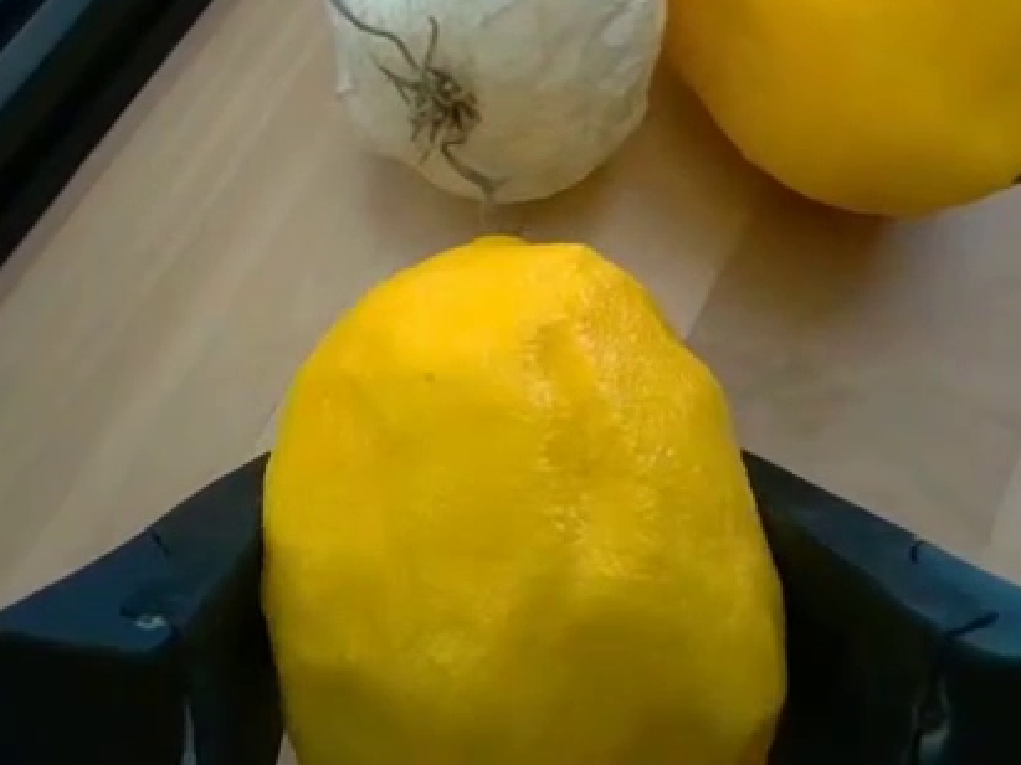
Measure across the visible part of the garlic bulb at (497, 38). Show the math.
Physical size ≈ 4.1 cm
Opposite edges: (334, 38), (662, 38)
Size in pixels = 662 - 334 = 328 px
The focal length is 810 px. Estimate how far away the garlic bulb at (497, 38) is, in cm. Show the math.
Distance from the camera = focal length × physical size / size in pixels = 810 × 4.1 / 328 = 10.1 cm
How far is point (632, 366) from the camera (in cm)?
7.2
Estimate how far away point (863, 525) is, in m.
0.077
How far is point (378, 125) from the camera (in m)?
0.107
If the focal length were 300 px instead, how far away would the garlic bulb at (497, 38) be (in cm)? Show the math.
Distance from the camera = focal length × physical size / size in pixels = 300 × 4.1 / 328 = 3.8 cm
